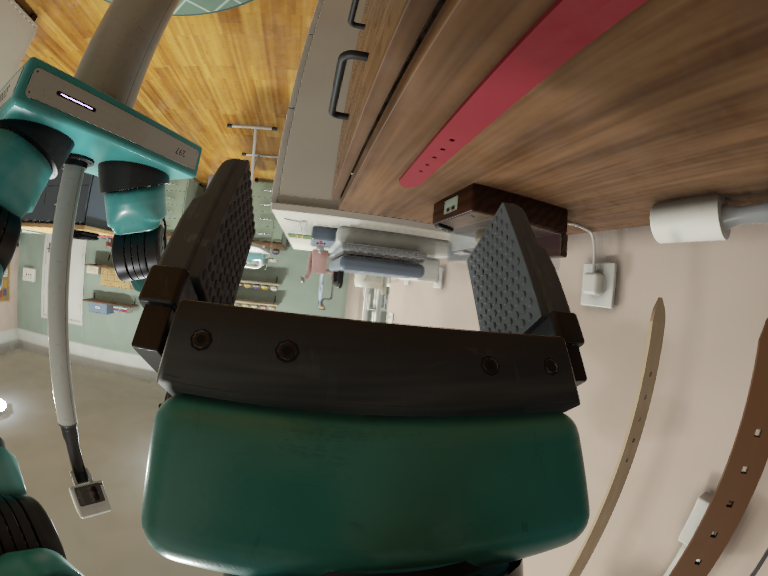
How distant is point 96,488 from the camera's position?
445mm

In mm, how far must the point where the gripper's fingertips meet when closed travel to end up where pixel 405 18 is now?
136

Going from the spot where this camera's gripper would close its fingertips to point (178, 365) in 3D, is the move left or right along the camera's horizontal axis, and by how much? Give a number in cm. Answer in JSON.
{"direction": "left", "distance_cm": 3.5}

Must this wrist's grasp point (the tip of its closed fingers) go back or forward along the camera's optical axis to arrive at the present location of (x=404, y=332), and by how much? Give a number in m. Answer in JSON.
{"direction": "back", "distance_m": 0.058}

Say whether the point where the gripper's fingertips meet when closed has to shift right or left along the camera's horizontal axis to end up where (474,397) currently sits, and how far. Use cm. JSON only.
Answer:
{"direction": "right", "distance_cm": 2.3}

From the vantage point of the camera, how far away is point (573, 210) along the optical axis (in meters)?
0.443

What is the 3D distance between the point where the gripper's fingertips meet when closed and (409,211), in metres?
0.517

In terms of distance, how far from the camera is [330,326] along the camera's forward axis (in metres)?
0.067

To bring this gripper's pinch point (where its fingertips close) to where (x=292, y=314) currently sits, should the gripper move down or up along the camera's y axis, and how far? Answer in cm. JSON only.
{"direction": "down", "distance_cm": 3.4}

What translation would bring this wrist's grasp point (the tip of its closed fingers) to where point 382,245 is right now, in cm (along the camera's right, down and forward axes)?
(0.0, -8.6, 77.0)

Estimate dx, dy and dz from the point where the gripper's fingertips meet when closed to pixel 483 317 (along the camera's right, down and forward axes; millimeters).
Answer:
(44, 41, 1)

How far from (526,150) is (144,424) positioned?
12.352 ft

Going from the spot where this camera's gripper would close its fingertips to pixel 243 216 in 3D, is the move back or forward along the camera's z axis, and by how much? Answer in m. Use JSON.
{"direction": "back", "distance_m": 0.018}

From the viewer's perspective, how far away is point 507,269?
115 mm

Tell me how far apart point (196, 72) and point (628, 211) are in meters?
1.961

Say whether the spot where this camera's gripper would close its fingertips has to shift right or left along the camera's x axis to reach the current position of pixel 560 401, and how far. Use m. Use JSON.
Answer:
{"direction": "right", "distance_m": 0.046}

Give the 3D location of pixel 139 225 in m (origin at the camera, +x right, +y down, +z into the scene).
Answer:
(-0.547, -0.140, 0.599)

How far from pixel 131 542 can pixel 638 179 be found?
2.562 meters

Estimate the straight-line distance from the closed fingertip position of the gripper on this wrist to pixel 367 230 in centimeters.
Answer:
77.0

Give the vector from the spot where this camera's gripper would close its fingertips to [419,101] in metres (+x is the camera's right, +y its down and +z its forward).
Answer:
(0.031, -0.113, 0.097)
